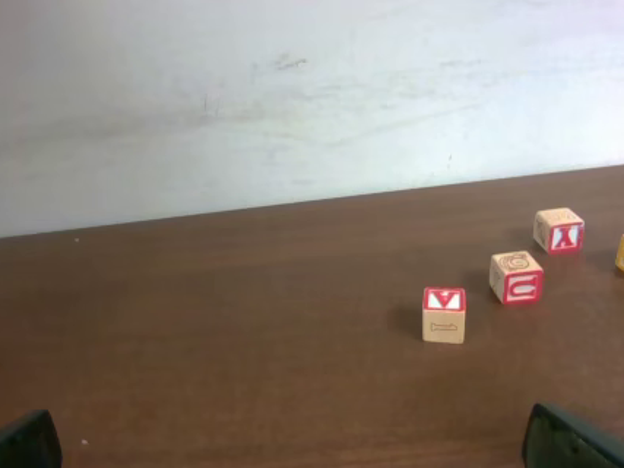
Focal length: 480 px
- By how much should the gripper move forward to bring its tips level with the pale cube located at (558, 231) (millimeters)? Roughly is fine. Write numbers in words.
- Three hundred thirty-one millimetres.
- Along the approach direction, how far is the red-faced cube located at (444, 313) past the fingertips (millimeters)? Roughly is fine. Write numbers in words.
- Two hundred twenty-six millimetres.
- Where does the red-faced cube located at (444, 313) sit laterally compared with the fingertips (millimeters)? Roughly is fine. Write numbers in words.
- One hundred eleven millimetres right.
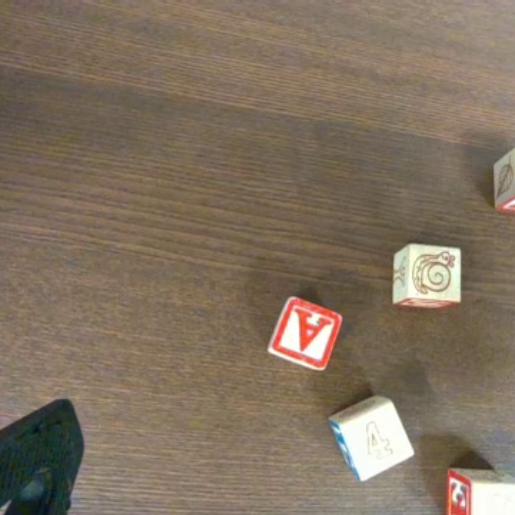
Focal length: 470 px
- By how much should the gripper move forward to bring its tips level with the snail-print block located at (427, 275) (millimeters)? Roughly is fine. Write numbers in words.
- One hundred fifty-six millimetres.
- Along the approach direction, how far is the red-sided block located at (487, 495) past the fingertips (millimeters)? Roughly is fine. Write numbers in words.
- Eighty-eight millimetres.
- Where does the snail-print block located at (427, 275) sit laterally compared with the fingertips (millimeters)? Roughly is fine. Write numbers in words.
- Sixty-five millimetres right.
